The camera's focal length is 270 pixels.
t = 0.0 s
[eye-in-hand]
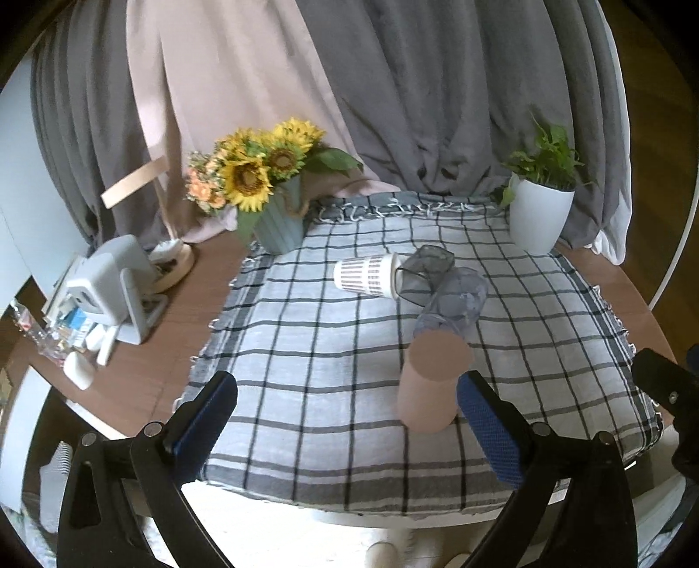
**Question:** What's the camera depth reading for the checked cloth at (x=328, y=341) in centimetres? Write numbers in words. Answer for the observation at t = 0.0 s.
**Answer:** Thirty-eight centimetres.

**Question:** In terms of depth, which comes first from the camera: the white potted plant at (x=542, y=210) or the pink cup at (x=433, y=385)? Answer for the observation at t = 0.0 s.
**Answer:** The pink cup.

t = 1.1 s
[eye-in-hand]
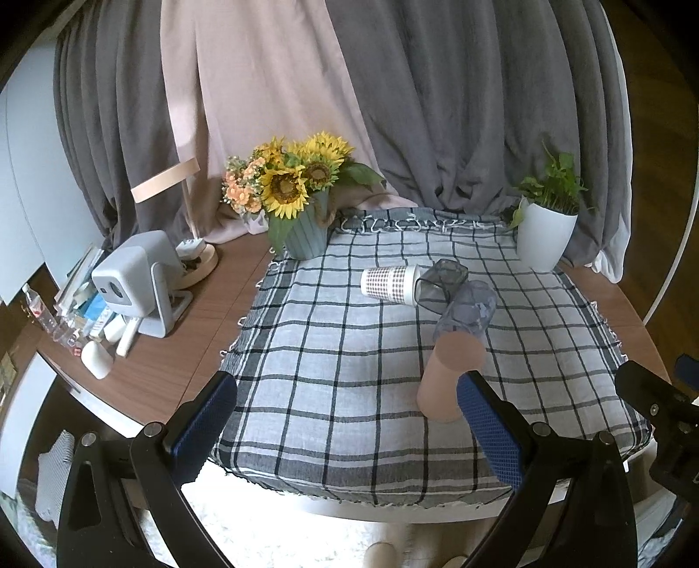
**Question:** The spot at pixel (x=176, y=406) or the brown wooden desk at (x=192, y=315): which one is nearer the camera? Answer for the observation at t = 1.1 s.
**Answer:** The spot at pixel (x=176, y=406).

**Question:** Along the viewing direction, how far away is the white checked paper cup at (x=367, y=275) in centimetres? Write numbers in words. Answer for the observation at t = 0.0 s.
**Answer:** Thirty-nine centimetres.

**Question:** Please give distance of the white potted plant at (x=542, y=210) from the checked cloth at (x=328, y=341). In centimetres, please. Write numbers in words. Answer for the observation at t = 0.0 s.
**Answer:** Forty-five centimetres.

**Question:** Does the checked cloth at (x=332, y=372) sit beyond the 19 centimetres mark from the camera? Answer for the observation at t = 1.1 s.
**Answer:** Yes.

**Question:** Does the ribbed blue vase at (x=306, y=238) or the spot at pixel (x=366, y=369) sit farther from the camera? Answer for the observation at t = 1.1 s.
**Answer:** The ribbed blue vase at (x=306, y=238).

